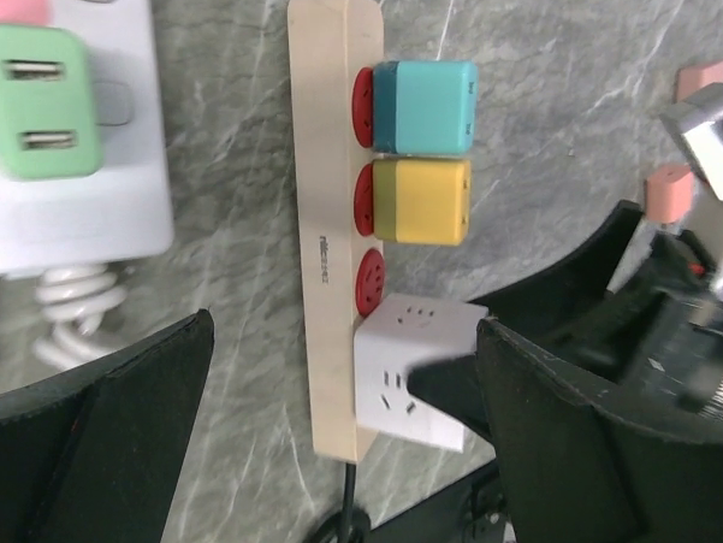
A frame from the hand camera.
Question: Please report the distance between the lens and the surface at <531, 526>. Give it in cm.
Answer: Looks like 9.9 cm.

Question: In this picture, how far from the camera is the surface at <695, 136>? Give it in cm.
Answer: Depth: 17.3 cm.

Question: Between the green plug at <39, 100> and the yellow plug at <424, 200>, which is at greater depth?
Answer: The yellow plug sits farther back.

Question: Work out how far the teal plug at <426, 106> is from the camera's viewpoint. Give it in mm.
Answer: Roughly 203 mm from the viewpoint.

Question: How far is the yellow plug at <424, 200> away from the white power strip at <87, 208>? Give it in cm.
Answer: That's roughly 14.4 cm.

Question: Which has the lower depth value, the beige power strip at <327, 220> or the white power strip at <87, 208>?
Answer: I'd say the white power strip.

